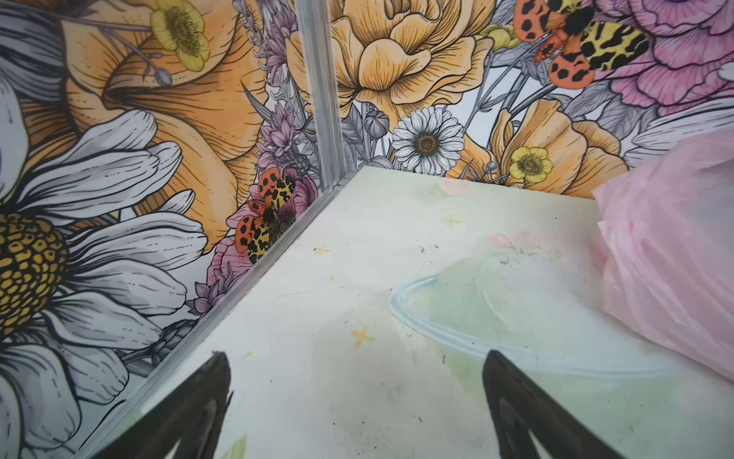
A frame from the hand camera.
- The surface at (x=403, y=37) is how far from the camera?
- 398 mm
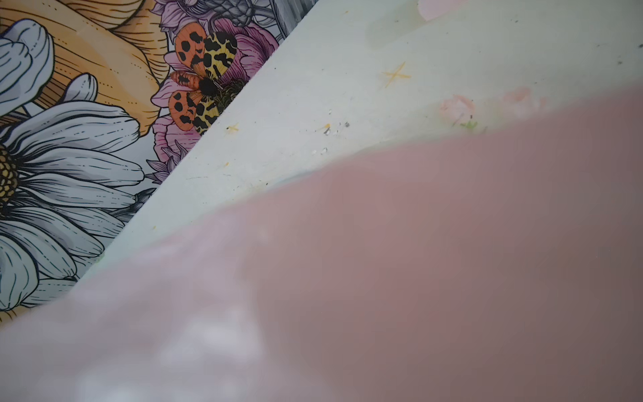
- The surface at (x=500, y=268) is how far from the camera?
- 121 mm
